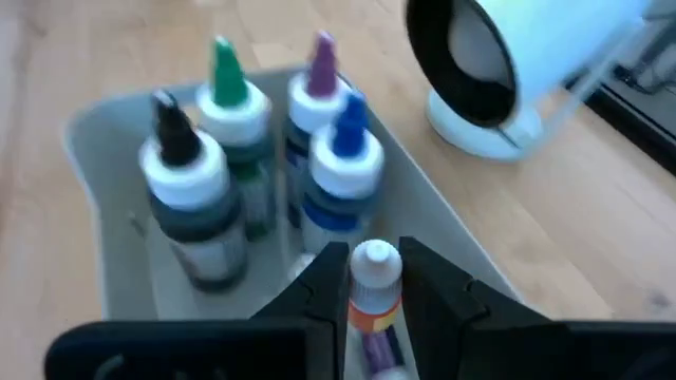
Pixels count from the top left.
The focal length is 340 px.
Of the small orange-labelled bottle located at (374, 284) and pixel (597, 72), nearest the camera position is the small orange-labelled bottle located at (374, 284).
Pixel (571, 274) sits 22.3 cm from the camera.
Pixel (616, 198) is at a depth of 27.0 cm.
